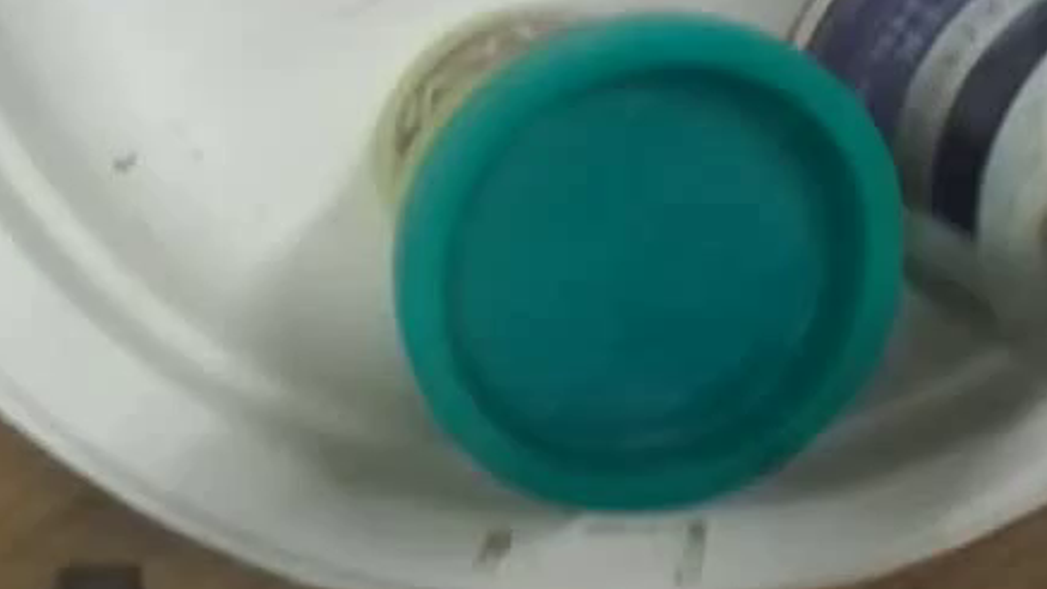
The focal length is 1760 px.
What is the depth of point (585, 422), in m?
0.18
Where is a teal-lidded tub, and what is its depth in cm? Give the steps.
Location: (652, 264)
Edge pixels: (391, 263), (904, 263)
Apparent span = 904 - 391 = 513 px
Actual span: about 5.1 cm
Depth = focal length * actual span / apparent span = 1760 * 5.1 / 513 = 17.5 cm
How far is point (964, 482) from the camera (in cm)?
22.6
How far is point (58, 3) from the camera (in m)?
0.20
